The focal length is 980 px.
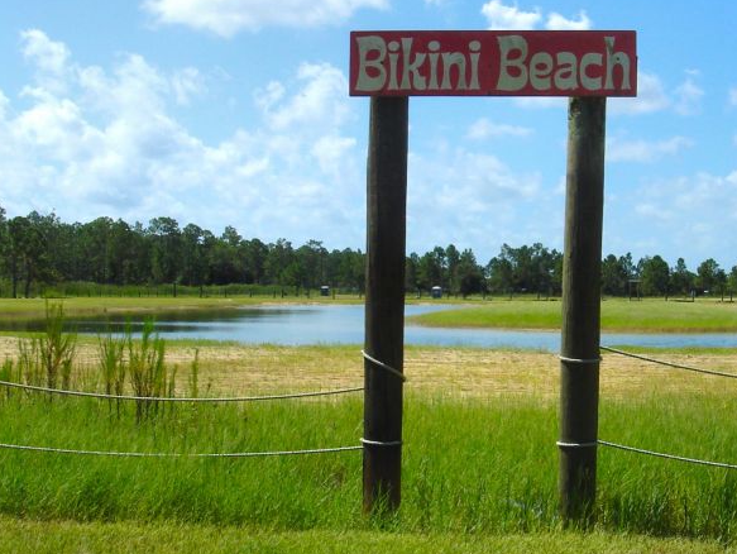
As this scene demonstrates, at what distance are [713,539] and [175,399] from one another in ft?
15.4

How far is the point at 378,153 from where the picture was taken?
22.2 ft

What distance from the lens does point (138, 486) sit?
6.71 metres

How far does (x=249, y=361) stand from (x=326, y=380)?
5.26m

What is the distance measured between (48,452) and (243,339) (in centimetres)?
2706

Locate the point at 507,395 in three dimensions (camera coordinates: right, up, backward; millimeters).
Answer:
(2143, -1809, -15099)

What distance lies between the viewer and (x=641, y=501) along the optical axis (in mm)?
6438

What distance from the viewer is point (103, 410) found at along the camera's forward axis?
31.0ft

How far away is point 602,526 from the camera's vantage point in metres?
6.30

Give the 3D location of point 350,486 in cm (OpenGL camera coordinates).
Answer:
(-11, -147, -707)

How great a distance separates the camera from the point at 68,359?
1088 cm

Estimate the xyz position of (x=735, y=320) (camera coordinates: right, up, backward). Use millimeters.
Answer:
(22744, -2746, -59552)

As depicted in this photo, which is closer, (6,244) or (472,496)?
(472,496)

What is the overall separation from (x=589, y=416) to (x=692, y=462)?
2.87ft

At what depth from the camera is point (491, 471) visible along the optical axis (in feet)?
23.7

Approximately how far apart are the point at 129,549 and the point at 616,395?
11414 mm

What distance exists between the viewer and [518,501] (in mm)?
6715

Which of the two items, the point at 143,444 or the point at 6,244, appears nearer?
the point at 143,444

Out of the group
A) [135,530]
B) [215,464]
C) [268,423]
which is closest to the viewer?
[135,530]

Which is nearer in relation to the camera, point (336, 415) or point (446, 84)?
point (446, 84)

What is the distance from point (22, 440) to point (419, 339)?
31.8 metres

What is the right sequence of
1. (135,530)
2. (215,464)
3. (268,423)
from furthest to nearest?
(268,423)
(215,464)
(135,530)

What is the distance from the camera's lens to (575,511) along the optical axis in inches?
253
